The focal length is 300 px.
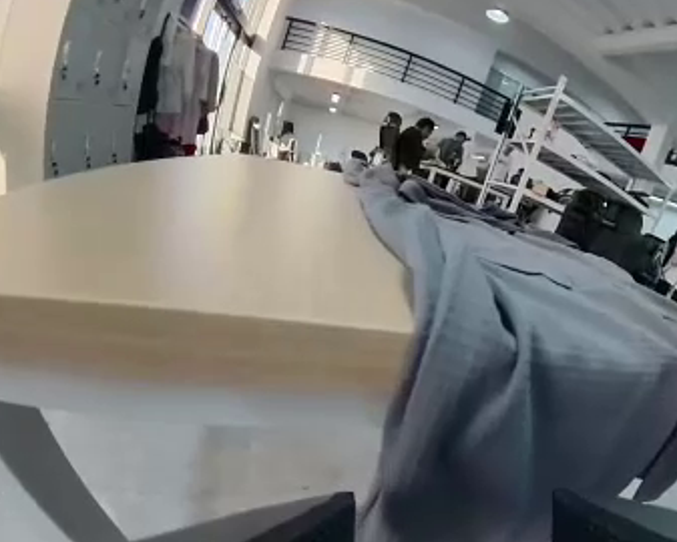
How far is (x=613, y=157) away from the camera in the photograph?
2.387m

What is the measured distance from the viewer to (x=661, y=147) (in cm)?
234.0

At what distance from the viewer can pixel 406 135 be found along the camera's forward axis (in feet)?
11.690

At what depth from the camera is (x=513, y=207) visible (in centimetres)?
221.9

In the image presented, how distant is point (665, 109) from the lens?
2.167 m

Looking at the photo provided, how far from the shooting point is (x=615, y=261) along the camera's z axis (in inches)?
55.61

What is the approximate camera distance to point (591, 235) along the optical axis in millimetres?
1643
